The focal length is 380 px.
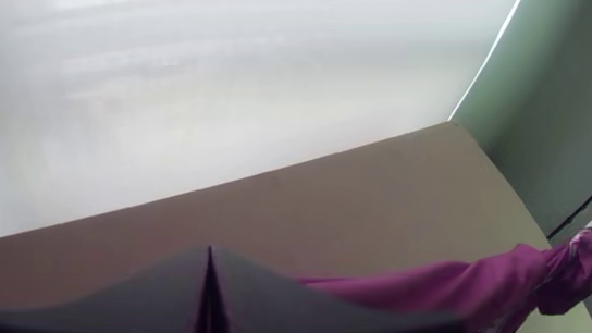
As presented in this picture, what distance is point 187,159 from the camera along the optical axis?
732mm

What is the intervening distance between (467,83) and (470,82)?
0.03 meters

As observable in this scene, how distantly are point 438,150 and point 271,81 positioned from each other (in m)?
0.43

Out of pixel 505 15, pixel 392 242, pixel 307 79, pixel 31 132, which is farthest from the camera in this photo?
pixel 505 15

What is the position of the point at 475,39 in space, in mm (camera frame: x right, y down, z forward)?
(555, -363, 993)

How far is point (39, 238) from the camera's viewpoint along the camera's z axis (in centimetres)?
43.7

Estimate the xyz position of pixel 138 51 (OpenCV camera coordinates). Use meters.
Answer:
(-0.222, -0.168, 0.490)

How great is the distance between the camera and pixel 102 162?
0.61 meters

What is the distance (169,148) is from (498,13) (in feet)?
3.33

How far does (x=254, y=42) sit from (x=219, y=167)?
31.0 centimetres

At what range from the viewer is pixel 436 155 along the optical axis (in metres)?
0.84

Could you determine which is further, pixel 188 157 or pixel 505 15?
pixel 505 15

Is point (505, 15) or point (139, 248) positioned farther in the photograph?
point (505, 15)

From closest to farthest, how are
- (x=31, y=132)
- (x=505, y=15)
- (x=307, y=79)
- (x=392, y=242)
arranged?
(x=31, y=132), (x=392, y=242), (x=307, y=79), (x=505, y=15)

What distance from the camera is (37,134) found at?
1.593 feet

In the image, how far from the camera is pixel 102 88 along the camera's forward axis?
0.50 metres

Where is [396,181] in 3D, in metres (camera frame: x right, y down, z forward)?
(0.204, 0.029, 0.737)

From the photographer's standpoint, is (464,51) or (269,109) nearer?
(269,109)

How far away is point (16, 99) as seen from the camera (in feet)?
1.38

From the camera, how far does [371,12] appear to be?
69.0 cm

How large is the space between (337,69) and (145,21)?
421 millimetres

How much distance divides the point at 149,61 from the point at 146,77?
0.03 metres

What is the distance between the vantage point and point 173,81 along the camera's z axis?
1.862 feet
